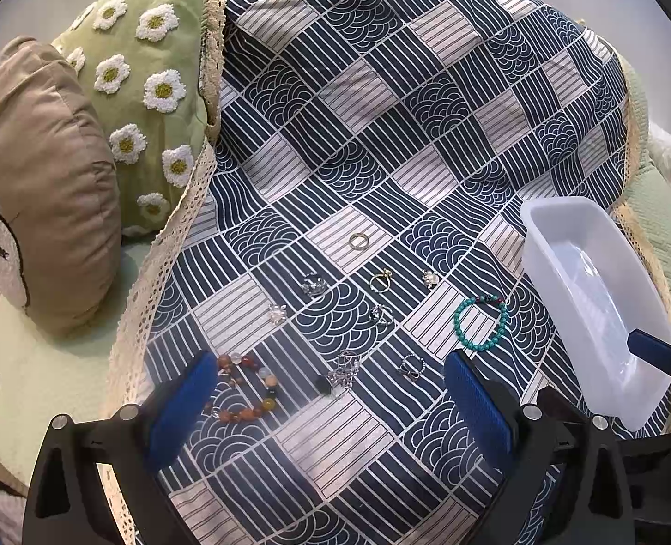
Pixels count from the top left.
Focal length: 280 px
Work out how far the surface at (344,288) is from the camera's viewpoint. Give it in metres. A rough figure will do.

0.29

I want to know how far the surface at (269,95) is from the camera. Give it in metres. A rough figure will do.

0.31

What's the camera depth reading for the surface at (366,490)? Give it in metres. A rough figure will do.

0.18

